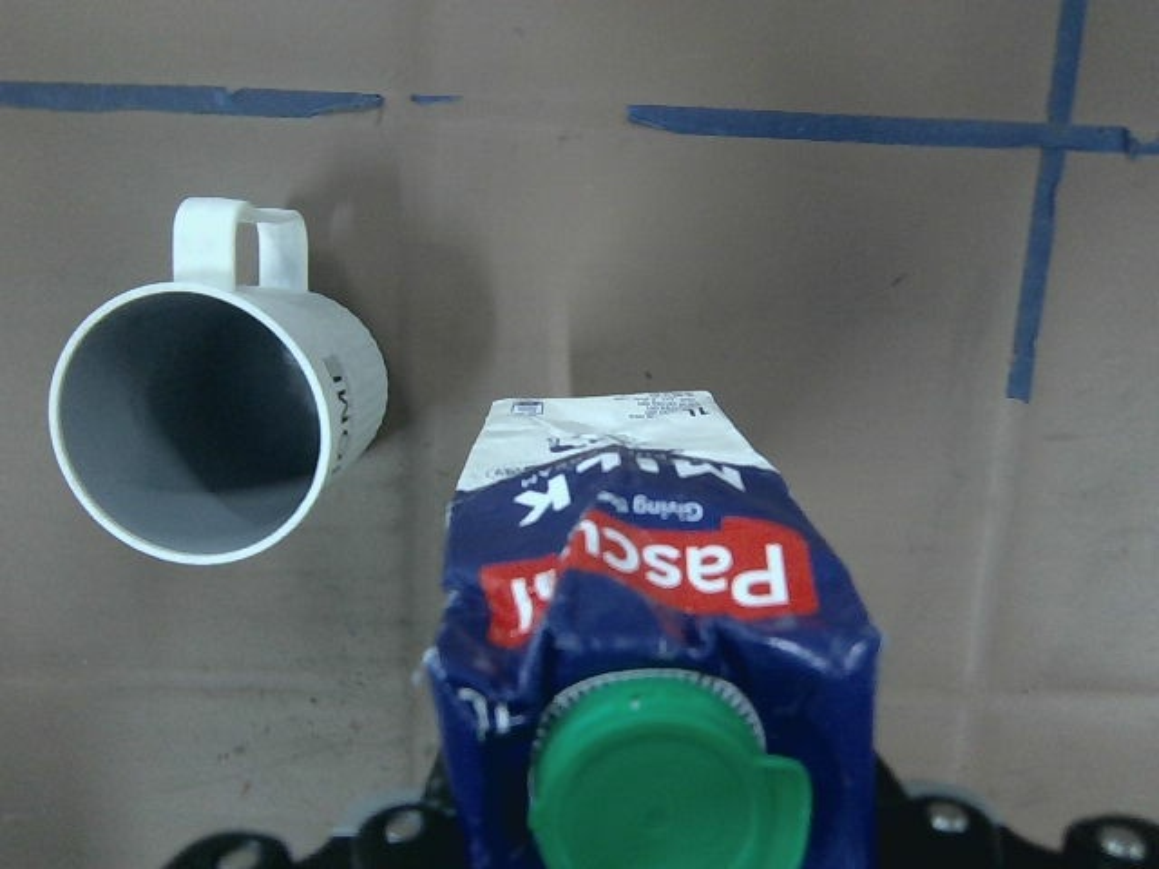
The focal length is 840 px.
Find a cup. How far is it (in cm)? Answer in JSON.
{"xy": [210, 399], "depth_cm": 33.3}
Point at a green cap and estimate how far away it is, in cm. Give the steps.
Location: (654, 773)
Opposite edges: (533, 769), (803, 769)
Span in pixels = 803 - 533 = 270 px
Real span ≈ 3.6 cm
Distance from the camera = focal length * real span / span in pixels = 840 * 3.6 / 270 = 11.2 cm
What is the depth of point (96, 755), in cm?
37.0
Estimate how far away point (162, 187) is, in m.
0.32
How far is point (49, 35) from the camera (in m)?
0.31
